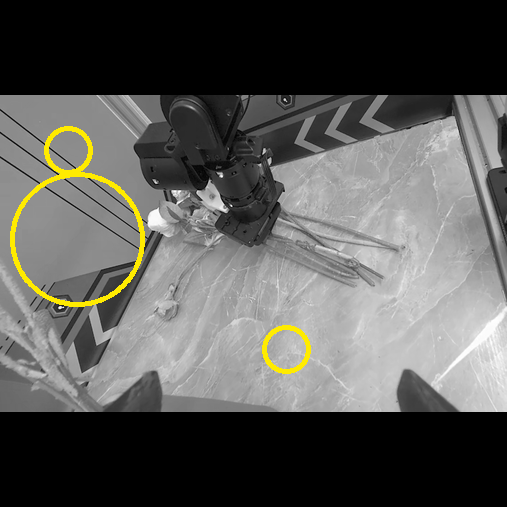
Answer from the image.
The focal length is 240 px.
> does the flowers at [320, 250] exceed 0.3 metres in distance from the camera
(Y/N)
Y.
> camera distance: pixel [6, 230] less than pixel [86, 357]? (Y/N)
Y.
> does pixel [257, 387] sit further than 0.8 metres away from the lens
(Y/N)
N.
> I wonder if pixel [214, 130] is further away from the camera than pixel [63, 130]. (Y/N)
N.
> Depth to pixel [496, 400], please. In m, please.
0.217
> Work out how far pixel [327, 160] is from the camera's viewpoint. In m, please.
0.518
